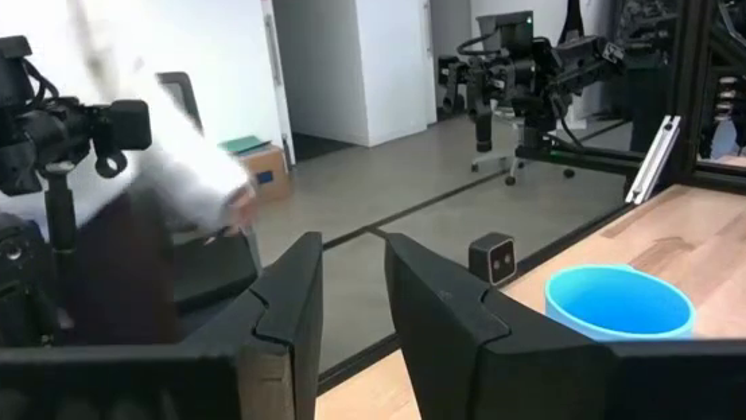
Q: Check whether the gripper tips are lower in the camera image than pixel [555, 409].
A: no
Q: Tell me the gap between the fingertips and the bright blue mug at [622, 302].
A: about 315mm
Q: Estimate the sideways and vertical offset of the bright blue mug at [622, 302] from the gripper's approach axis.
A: right 215mm, then down 147mm
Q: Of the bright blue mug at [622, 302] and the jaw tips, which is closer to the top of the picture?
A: the jaw tips
